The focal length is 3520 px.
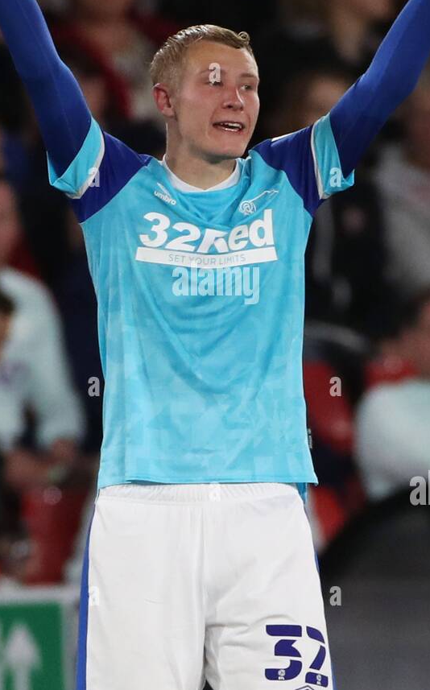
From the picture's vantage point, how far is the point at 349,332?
14453 millimetres

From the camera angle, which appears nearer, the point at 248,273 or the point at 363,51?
the point at 248,273

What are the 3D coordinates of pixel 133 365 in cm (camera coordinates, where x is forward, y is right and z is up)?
(754, -18, -4)

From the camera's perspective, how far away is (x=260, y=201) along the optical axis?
25.8 feet

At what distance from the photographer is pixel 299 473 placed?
7.53 metres

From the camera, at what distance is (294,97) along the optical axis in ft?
49.4

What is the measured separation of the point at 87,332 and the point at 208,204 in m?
6.27

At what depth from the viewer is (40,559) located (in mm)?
13577

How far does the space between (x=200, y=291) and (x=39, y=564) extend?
6.08 meters

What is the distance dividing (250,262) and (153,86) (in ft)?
2.54

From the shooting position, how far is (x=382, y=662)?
44.7ft

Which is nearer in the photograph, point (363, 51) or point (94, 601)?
point (94, 601)

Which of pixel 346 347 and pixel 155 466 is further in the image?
pixel 346 347

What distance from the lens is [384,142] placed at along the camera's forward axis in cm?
1577

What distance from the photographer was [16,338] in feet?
46.1

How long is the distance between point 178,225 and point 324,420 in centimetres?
631

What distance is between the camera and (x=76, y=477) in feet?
45.1

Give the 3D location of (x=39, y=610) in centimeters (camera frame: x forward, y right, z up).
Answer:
(1317, -66, -99)

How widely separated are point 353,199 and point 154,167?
23.1 feet

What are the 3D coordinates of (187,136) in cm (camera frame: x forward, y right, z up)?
(793, -6, 47)

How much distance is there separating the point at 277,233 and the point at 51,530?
600cm
